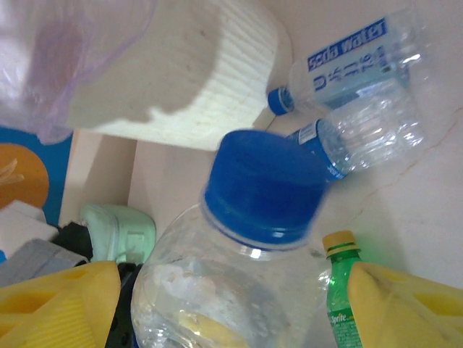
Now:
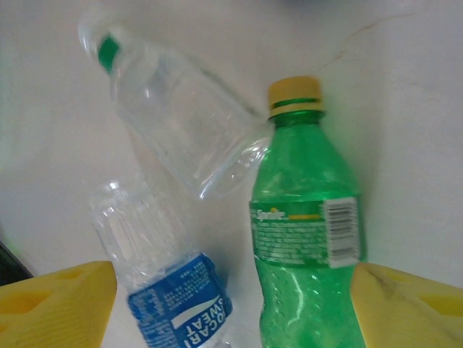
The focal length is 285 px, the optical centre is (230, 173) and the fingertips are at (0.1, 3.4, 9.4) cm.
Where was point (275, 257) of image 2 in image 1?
[349, 346]
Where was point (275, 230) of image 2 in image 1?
[344, 328]
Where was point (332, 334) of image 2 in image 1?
out of view
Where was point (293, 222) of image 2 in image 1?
[351, 320]
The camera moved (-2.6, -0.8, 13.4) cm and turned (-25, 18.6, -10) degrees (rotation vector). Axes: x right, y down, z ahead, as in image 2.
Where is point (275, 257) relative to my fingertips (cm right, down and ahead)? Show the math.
Same point in image 1: (349, 346)
Lens distortion: small
Corrected for the turn = (349, 346) rotated by (25, -18.6, 10) degrees = (225, 206)
Shift in y = 206 - 257 = -51 px
Pixels from centre = 206 - 173 = 33 px
Depth = (focal length × move down - pixels from centre × move ahead) / shift = (285 × (-0.8) - 33 × 13.4) / (-51) = (-228 - 442.2) / (-51) = -670.2 / (-51) = 13.1 cm
Right of the camera = (x - centre x) × depth / focal length = (275 - 230) × 13.1 / 285 = 2.1 cm
Down from the camera = (y - centre y) × depth / focal length = (257 - 173) × 13.1 / 285 = 3.9 cm
From the fingertips = (right, down, depth) - fingertips = (2.1, 3.9, 13.1) - (0.1, 3.4, 9.4) = (2.0, 0.5, 3.7) cm
Between the fingers? no
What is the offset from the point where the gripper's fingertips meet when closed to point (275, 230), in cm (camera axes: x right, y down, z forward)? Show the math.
Same point in image 1: (344, 328)
Lens distortion: small
Corrected for the turn = (344, 328) rotated by (25, -18.6, 10) degrees = (224, 193)
Shift in x = 224 - 275 = -51 px
Pixels from centre = 224 - 230 = -6 px
Depth = (focal length × move right - pixels from centre × move ahead) / shift = (285 × (-2.6) - (-6) × 13.4) / (-51) = (-741 - (-80.4)) / (-51) = -660.6 / (-51) = 13.0 cm
Right of the camera = (x - centre x) × depth / focal length = (275 - 230) × 13.0 / 285 = 2.1 cm
Down from the camera = (y - centre y) × depth / focal length = (230 - 173) × 13.0 / 285 = 2.6 cm
From the fingertips = (right, down, depth) - fingertips = (2.1, 2.6, 13.0) - (0.1, 3.4, 9.4) = (2.0, -0.8, 3.6) cm
Between the fingers? no
